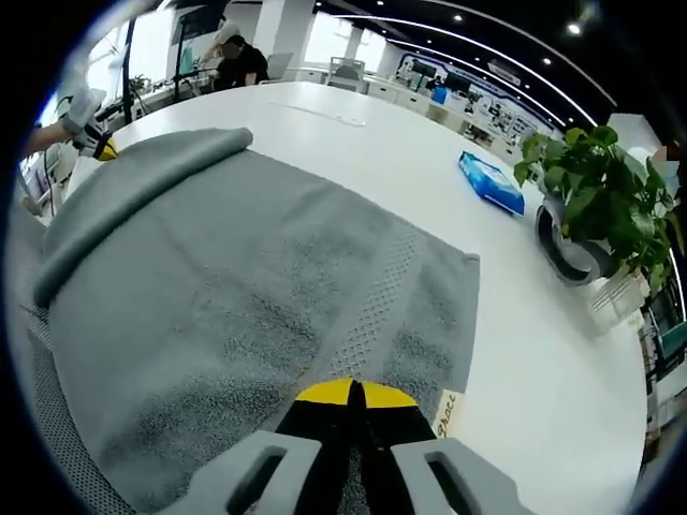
Question: Depth difference? the spot at pixel (516,128) vs. the spot at pixel (185,161). In cm, please. A rough figure will do.
Answer: Just about 369cm.

Question: Please report the distance between the lens and the spot at pixel (173,231). In cm, please. A rough figure will do.
Answer: About 15cm.

Question: Distance of the spot at pixel (429,319) from the lens (cm)? A rough figure will do.
Answer: 15cm or so.

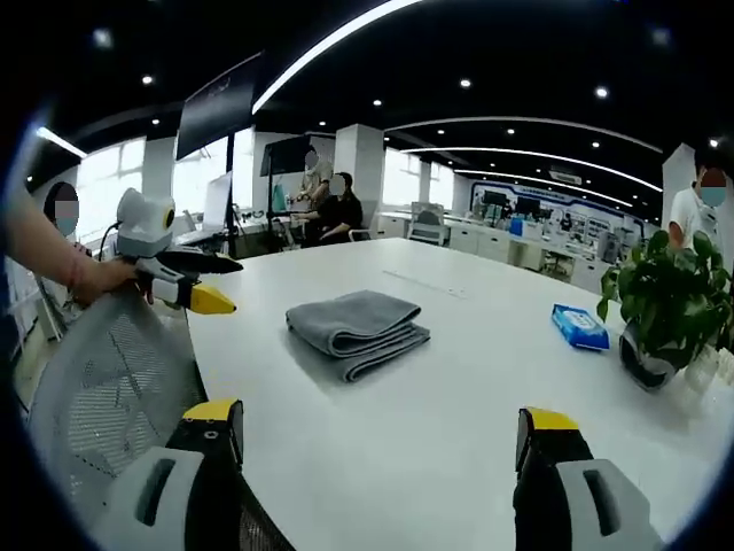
Question: Please report the distance between the lens and the spot at pixel (204,170). In cm, please. A rough figure will do.
Answer: About 275cm.

Question: Distance of the spot at pixel (224,297) from the lens (cm)? A rough figure will do.
Answer: 21cm or so.

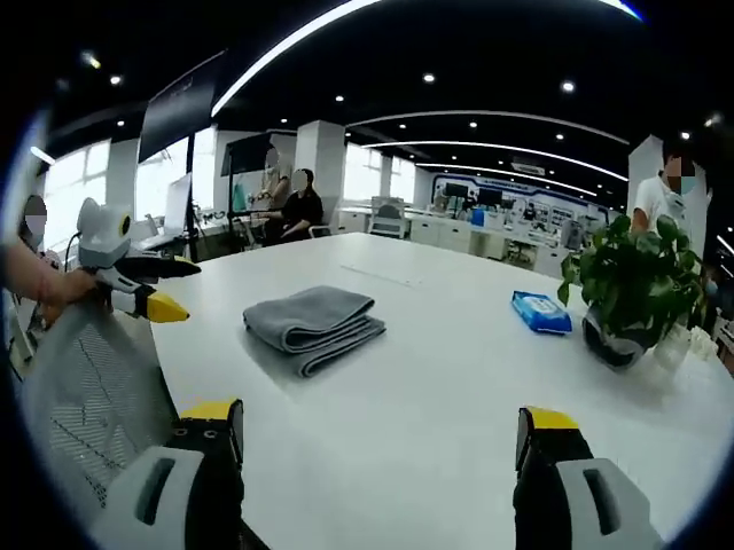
Question: Please report the distance between the lens and the spot at pixel (336,372). In cm, please. A rough figure will do.
Answer: About 30cm.

Question: Distance of the spot at pixel (405,188) from the lens (cm)? A rough figure will do.
Answer: 587cm or so.

